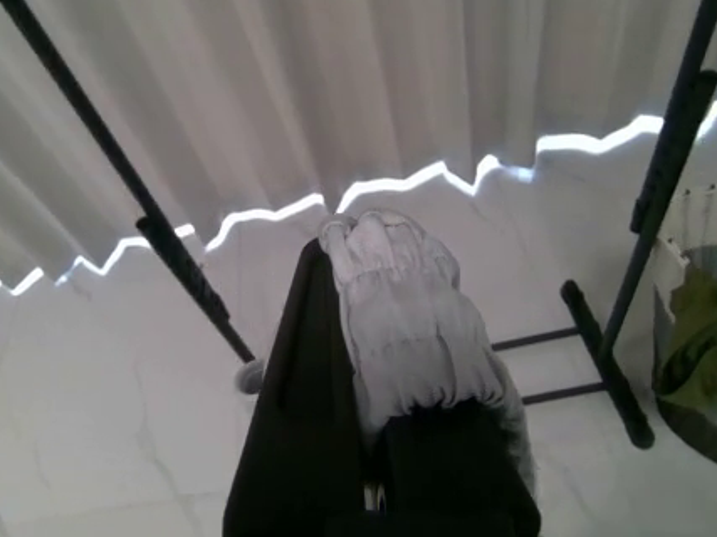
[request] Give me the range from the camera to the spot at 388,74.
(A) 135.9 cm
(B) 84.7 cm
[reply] (A)
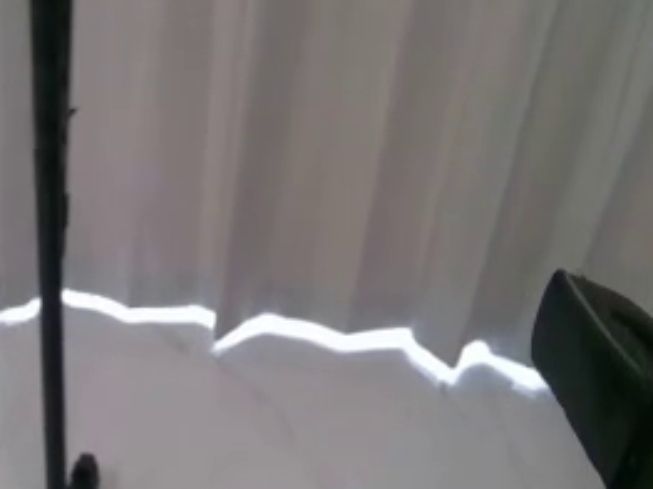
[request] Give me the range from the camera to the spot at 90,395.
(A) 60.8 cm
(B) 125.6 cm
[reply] (B)
